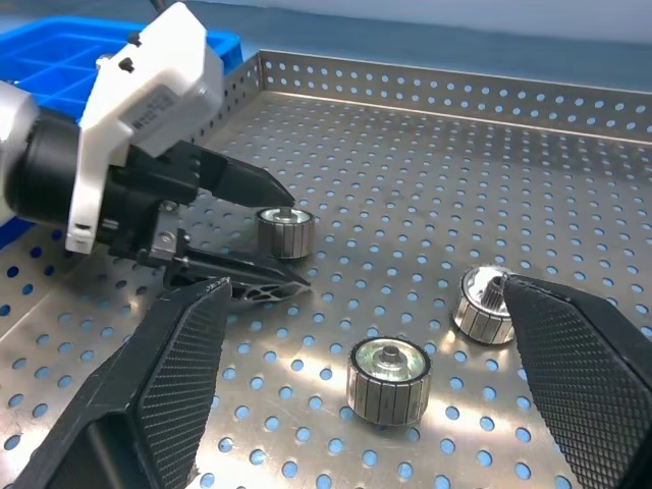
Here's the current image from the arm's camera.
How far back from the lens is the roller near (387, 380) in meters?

0.175

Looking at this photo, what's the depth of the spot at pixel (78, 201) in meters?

0.172

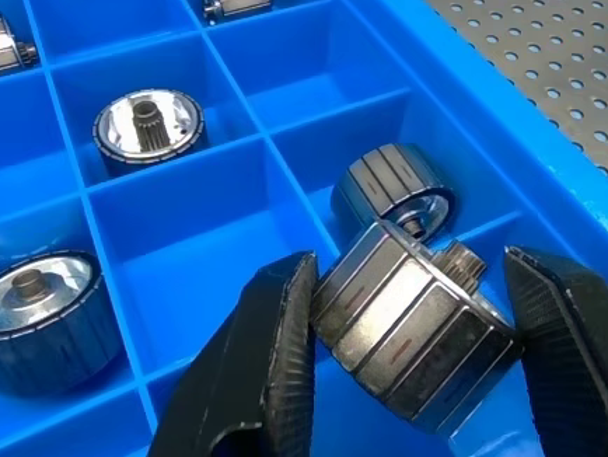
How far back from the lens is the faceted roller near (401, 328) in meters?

0.090

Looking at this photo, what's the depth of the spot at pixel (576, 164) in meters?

0.125

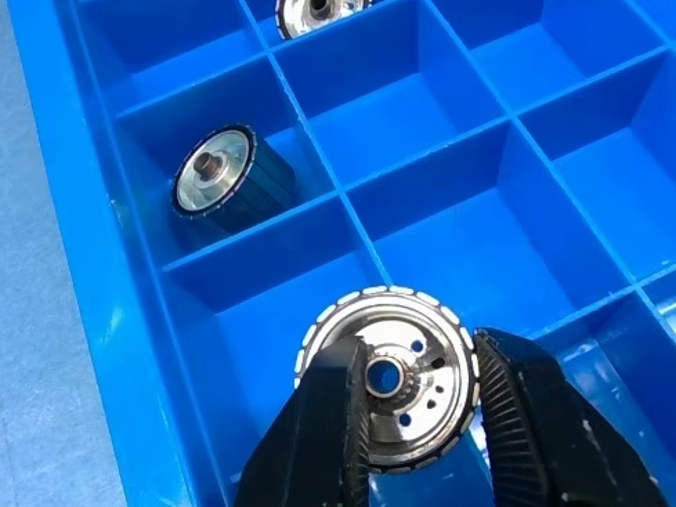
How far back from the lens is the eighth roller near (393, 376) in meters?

0.106

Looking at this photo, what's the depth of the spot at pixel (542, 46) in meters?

0.208

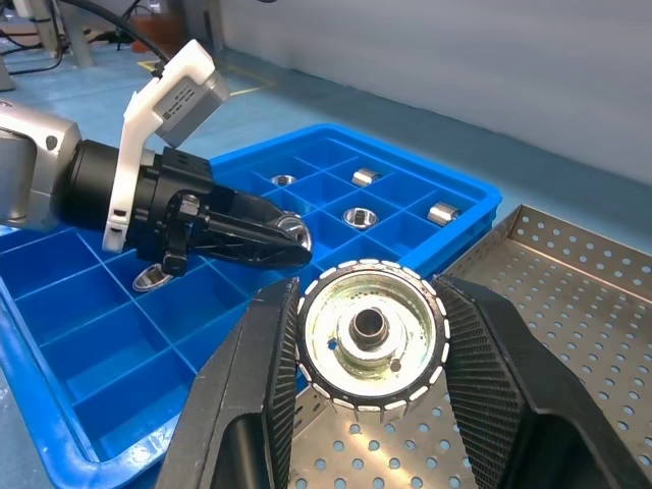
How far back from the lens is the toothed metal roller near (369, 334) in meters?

0.084

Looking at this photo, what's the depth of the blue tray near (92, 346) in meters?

0.259

